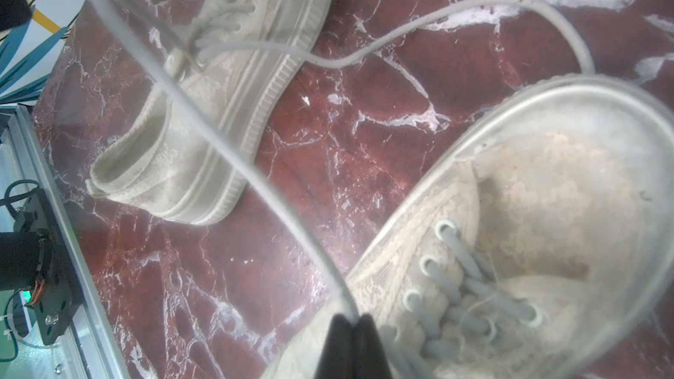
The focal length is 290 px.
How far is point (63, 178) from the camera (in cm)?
39.6
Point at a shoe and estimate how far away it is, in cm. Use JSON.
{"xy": [529, 250], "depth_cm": 12.5}
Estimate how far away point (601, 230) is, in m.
0.106
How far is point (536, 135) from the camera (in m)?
0.115
